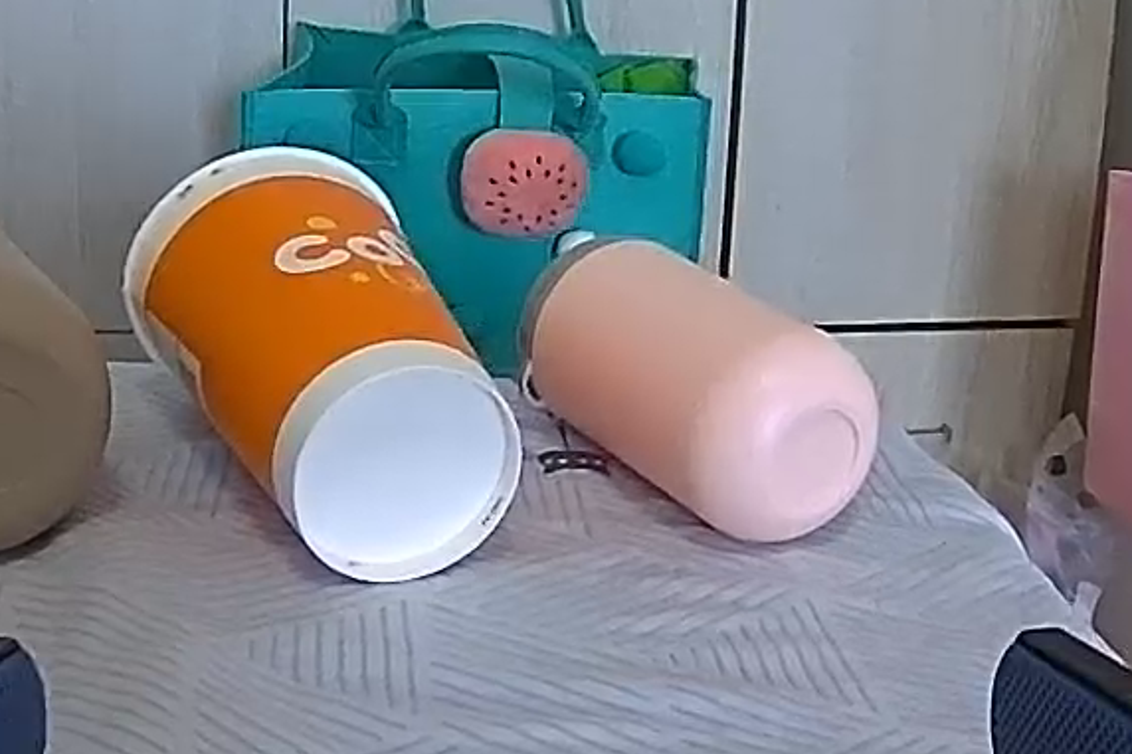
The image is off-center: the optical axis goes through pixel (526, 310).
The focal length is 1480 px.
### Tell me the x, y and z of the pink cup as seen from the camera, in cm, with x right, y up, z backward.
(5.0, -1.9, -38.0)

